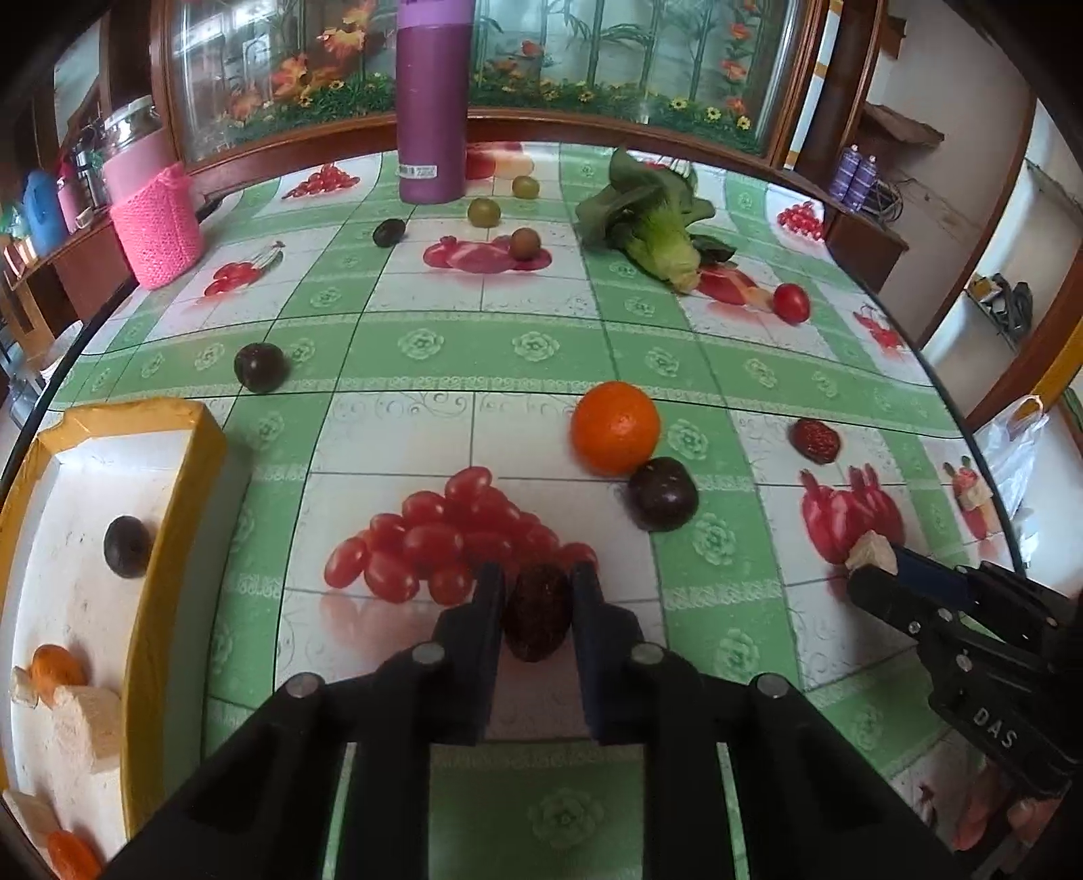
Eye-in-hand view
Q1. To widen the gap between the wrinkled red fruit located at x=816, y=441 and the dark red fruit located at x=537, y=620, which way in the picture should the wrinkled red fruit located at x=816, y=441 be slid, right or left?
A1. Right.

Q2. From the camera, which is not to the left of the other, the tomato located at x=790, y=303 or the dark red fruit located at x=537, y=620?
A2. The tomato.

